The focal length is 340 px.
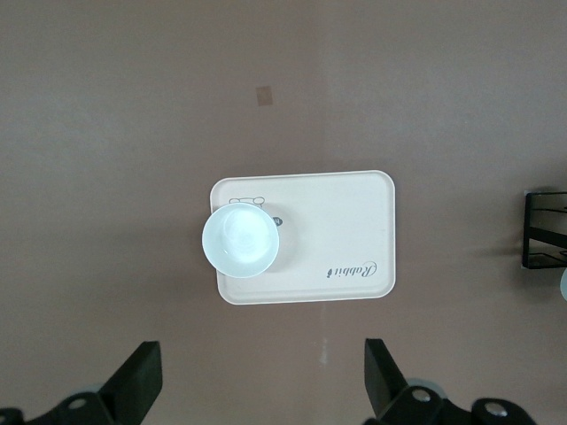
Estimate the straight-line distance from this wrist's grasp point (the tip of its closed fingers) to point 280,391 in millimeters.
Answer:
533

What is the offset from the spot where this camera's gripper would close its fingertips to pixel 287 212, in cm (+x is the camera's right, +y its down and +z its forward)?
(1.2, -6.9, 41.5)

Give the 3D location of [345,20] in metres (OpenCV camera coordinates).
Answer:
(0.093, -0.306, 0.534)

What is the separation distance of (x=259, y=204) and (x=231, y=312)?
198 millimetres

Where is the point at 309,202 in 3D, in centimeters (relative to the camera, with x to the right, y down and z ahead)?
(3.9, -2.4, 57.7)

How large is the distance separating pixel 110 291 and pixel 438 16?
71.2 centimetres

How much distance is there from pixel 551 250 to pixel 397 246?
263mm

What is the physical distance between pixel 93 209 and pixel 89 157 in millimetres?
88

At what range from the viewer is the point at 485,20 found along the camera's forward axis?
1.745ft

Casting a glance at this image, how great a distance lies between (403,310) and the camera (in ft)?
1.984

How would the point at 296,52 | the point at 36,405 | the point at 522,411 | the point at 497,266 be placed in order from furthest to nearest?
the point at 36,405, the point at 497,266, the point at 296,52, the point at 522,411

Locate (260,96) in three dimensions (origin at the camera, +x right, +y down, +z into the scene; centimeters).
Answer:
(-4.2, -19.2, 55.2)

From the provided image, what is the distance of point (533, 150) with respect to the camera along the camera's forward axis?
56.2cm

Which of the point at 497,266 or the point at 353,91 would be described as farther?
the point at 497,266

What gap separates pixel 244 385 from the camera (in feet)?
2.060

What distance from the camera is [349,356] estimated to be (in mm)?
618

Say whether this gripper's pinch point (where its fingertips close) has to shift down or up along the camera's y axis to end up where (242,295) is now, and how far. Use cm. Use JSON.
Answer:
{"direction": "down", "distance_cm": 7.6}

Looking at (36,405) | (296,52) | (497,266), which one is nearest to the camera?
(296,52)

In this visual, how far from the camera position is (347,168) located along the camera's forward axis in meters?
0.569

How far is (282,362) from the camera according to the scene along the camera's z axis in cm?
62.1

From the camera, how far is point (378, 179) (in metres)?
0.569

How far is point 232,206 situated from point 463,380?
1.718 ft

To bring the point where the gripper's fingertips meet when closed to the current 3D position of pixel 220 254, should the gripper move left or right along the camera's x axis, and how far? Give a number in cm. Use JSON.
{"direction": "left", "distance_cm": 9.6}

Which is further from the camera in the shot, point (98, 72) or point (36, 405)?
point (36, 405)

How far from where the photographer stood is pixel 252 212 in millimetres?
552

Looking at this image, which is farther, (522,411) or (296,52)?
(296,52)

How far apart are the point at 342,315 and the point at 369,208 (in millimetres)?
196
